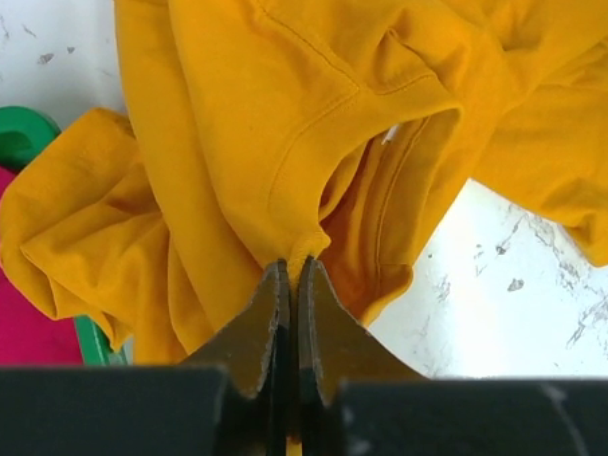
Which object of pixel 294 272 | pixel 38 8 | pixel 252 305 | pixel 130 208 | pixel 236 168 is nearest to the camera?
pixel 252 305

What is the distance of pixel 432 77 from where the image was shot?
24.0 cm

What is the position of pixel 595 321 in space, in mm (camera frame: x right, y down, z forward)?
(186, 60, 338)

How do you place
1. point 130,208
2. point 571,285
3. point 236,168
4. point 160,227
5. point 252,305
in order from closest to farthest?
point 252,305 < point 236,168 < point 160,227 < point 130,208 < point 571,285

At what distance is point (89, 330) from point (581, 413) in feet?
0.84

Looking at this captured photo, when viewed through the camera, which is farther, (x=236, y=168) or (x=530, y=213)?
(x=530, y=213)

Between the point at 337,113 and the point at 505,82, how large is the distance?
108 millimetres

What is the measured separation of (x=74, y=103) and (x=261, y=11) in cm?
13.5

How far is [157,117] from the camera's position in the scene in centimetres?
22.5

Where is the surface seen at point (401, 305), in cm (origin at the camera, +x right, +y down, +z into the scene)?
(6.0, 4.7, 32.7)

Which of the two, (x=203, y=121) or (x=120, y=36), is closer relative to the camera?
(x=203, y=121)

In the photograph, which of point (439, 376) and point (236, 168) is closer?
point (236, 168)

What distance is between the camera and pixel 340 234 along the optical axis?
0.853ft

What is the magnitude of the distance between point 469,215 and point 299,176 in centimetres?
15.5

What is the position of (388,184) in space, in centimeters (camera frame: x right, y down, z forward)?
(4.2, -2.2, 25.9)

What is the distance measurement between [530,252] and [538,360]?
0.07 metres

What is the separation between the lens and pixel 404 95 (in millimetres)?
233

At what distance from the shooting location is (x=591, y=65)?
0.30 meters

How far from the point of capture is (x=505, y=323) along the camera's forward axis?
33.4cm

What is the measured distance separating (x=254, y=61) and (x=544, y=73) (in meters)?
0.16

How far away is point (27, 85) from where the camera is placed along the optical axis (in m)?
0.29

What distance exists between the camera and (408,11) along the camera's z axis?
23.6 cm

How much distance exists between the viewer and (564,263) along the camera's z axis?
12.96 inches
